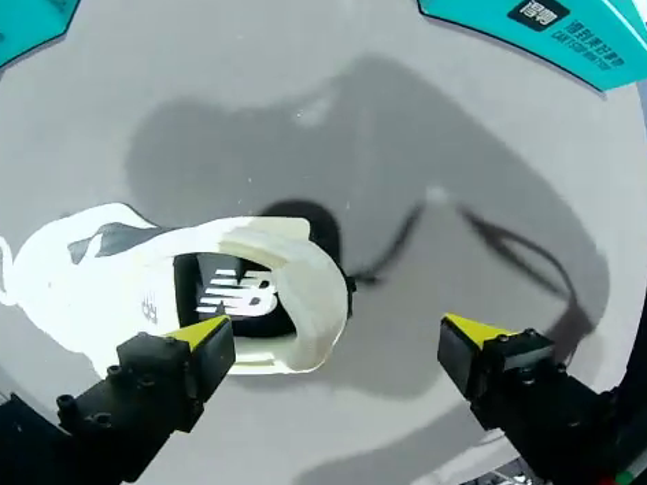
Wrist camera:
> the spot at pixel <335, 388> further than 15 cm from cam
Yep
> Could you estimate how far the spot at pixel <344, 118> is from the camera?
21.7 cm
> the depth at the spot at pixel <492, 311>?
25.6 cm
> From this vantage point, how far off is the spot at pixel <306, 434>?
24.6 cm
> Distance of the spot at pixel <291, 377> from the lens?
23.7 cm
> is the spot at pixel <533, 141> further away than 60 cm from cam
Nope
> Give me the range from the camera to the spot at pixel <383, 239>.
23.2 cm
